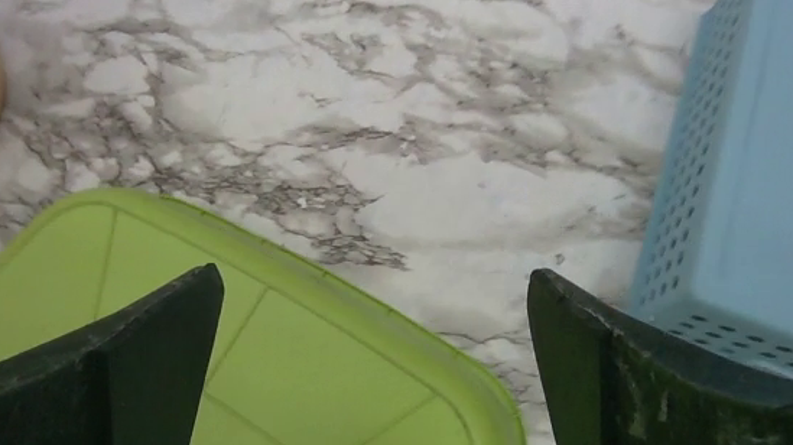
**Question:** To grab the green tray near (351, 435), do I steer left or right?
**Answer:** left

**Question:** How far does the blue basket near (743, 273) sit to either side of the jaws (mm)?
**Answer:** 188 to the right

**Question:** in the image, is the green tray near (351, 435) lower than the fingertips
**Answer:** yes

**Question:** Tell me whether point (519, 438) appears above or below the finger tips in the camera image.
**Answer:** below

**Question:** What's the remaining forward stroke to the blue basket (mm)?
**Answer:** 80

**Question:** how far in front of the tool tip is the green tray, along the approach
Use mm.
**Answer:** 13

